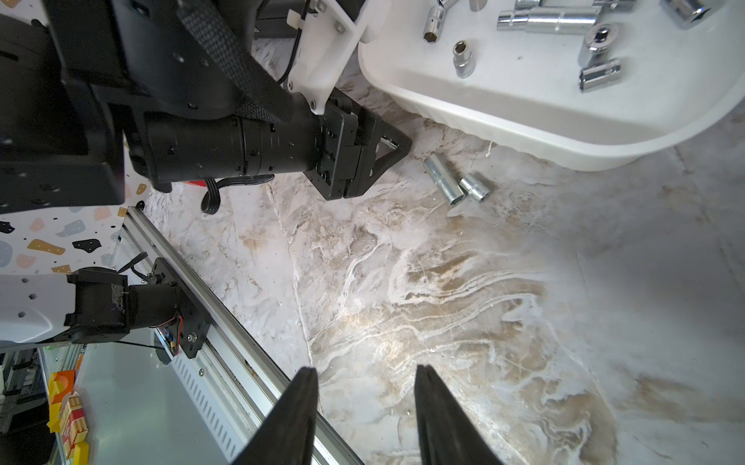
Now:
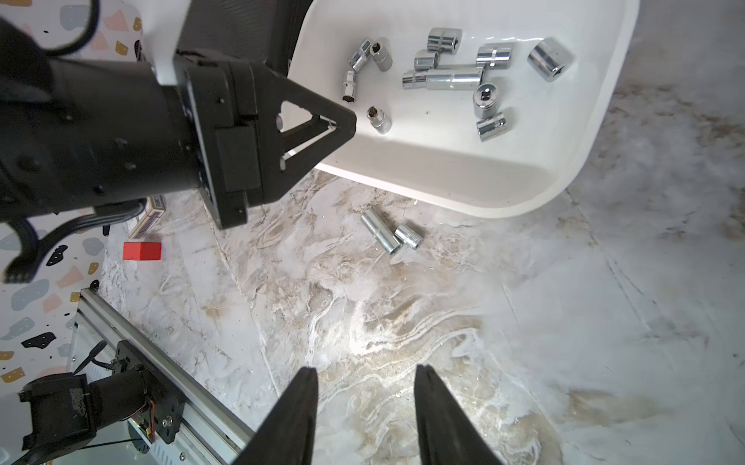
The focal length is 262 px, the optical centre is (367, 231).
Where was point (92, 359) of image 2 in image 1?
[132, 267]
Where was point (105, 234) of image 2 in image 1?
hidden
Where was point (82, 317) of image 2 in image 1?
[125, 232]
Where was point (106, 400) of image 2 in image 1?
[141, 304]
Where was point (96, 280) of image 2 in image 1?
[142, 201]
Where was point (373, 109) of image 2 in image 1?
[461, 44]
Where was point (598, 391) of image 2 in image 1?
[676, 382]
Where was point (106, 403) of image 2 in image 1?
[141, 307]
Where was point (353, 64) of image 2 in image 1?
[442, 1]
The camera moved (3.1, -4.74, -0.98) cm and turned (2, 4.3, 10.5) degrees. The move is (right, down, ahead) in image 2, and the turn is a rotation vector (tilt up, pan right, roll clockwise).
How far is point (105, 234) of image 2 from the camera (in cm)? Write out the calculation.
Match in image 1: hidden, so can't triangulate
Estimated depth ~ 58.2 cm
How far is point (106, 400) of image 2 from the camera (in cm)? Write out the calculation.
Match in image 1: (141, 304)
Lens distortion: small, but non-square pixels can throw off triangulation
Estimated depth ~ 37.2 cm
